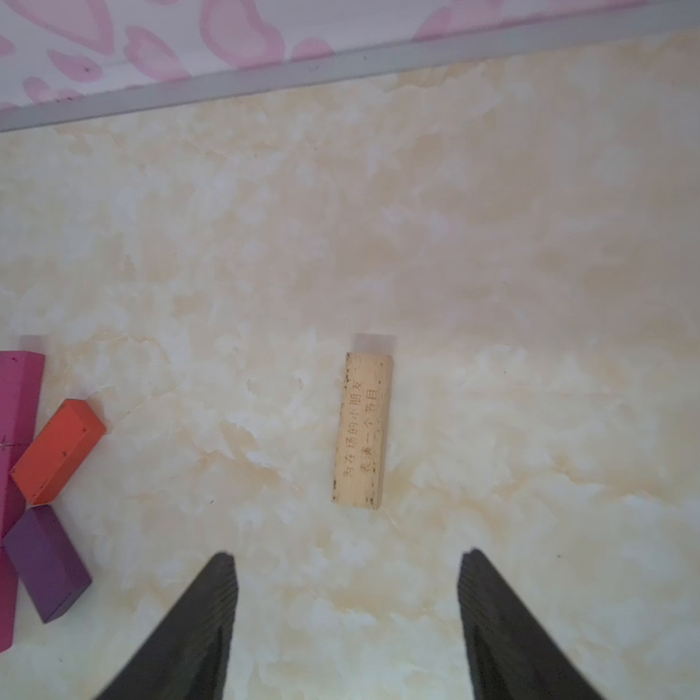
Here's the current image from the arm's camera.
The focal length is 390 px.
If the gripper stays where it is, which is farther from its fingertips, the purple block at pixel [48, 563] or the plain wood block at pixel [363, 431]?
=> The purple block
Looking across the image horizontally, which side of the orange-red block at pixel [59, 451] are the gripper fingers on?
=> Right
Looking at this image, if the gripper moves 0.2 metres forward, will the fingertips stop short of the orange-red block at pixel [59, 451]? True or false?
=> False
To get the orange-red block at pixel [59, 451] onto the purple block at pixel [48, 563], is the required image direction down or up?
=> Down
